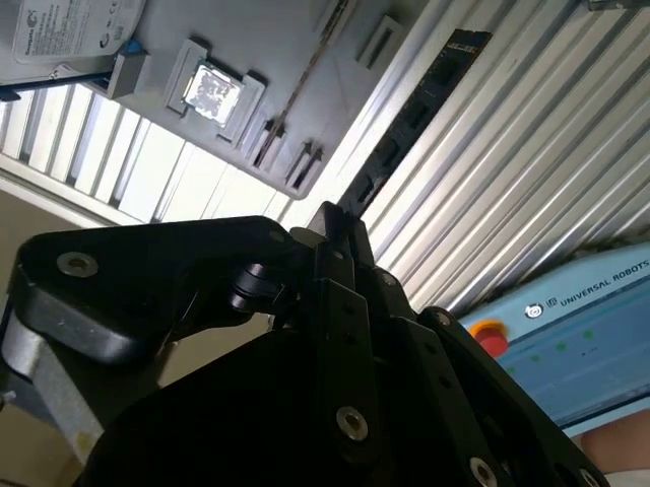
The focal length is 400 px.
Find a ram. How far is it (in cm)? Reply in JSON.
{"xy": [411, 116], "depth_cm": 13.9}
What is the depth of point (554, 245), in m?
0.381
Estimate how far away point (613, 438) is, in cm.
54.7
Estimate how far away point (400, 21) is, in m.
0.288
